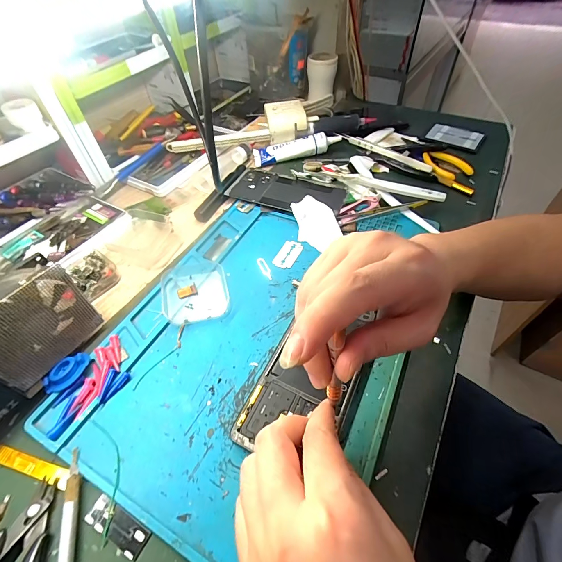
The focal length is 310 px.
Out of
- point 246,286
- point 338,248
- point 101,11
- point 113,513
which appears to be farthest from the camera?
point 101,11

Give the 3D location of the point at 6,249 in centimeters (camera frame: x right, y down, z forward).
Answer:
(-33.1, -3.9, 37.4)

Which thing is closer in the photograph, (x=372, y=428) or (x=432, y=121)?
(x=372, y=428)

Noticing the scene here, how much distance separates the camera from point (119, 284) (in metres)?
0.341

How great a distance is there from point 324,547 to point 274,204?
1.092 feet

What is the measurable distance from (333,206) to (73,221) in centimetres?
33.5

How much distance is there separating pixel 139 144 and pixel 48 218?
17.9 centimetres

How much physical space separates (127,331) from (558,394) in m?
1.272

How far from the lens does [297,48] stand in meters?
0.544

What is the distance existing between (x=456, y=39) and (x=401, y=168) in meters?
1.298

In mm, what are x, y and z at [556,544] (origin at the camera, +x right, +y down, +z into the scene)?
(227, 218, 262)

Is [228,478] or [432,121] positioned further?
[432,121]

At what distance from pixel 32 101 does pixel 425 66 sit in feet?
4.123

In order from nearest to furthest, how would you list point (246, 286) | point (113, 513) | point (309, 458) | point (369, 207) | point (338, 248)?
point (309, 458) → point (338, 248) → point (113, 513) → point (246, 286) → point (369, 207)

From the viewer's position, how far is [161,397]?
0.840 ft

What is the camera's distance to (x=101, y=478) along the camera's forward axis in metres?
0.221

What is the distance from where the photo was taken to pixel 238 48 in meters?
0.636

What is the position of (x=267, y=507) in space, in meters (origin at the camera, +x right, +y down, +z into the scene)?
(-0.006, 0.105, 0.147)

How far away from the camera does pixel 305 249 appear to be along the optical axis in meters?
0.354

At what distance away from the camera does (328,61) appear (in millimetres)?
524

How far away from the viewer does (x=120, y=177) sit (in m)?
0.460

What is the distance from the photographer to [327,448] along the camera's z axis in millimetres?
163

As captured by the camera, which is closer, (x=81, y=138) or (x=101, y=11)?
(x=81, y=138)
